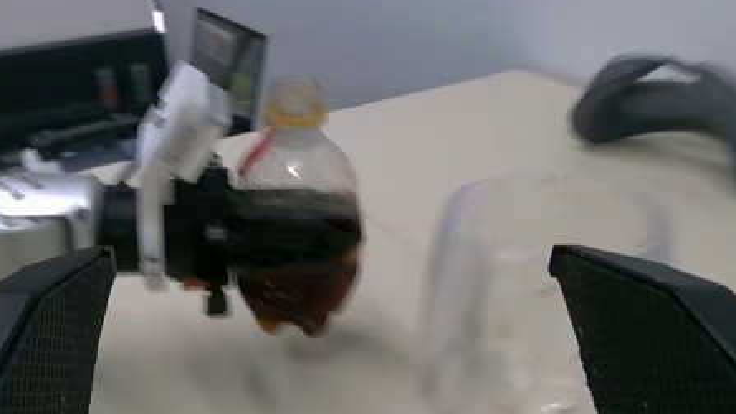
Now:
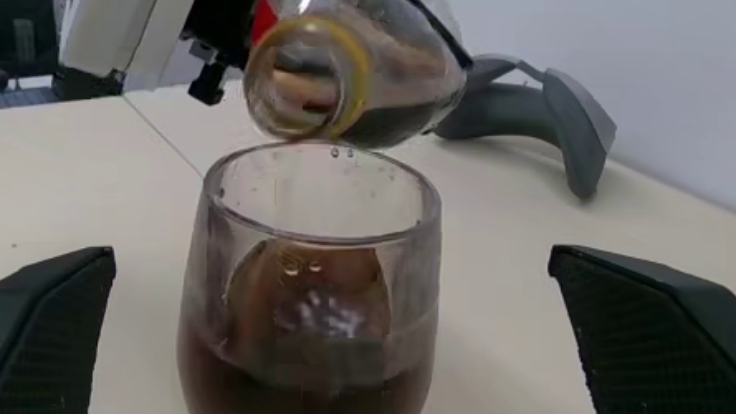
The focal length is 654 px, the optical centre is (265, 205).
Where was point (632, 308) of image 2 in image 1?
on the gripper
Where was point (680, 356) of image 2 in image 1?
on the gripper
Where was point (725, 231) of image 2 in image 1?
out of view
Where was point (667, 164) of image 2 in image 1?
out of view
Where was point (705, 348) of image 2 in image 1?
on the gripper
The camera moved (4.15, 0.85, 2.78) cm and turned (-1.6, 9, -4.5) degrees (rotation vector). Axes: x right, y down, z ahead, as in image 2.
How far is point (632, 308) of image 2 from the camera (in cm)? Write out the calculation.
Same point in image 1: it moves with the camera, so can't triangulate
Depth by eye ≈ 8.1 cm
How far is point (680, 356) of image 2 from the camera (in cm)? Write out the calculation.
Same point in image 1: it moves with the camera, so can't triangulate
Depth by eye ≈ 7.1 cm
